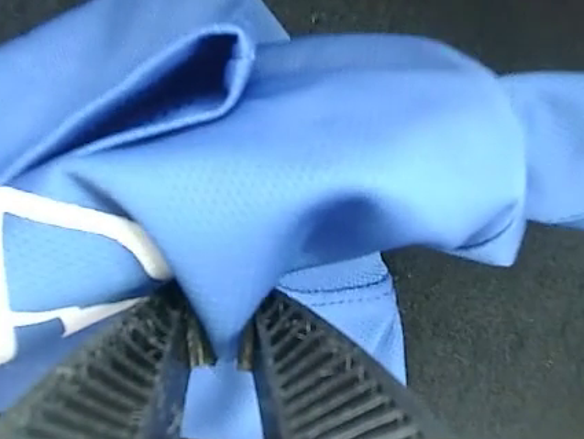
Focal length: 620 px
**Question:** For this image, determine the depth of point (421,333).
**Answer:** 0.207 meters

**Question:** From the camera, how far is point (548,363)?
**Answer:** 0.211 meters

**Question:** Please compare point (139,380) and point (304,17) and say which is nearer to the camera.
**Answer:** Point (139,380)

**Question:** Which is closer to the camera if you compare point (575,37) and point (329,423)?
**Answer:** Point (329,423)

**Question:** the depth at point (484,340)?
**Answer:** 0.209 meters

